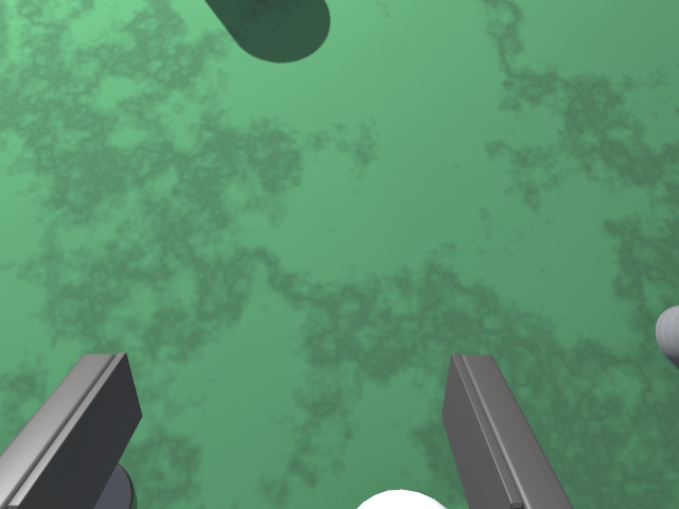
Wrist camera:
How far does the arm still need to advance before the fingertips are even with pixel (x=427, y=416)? Something like 24 millimeters.
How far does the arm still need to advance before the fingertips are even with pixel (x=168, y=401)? Something like 26 millimeters.
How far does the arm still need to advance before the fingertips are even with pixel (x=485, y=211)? Something like 71 millimeters.
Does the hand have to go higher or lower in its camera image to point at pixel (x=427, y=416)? Looks like down.
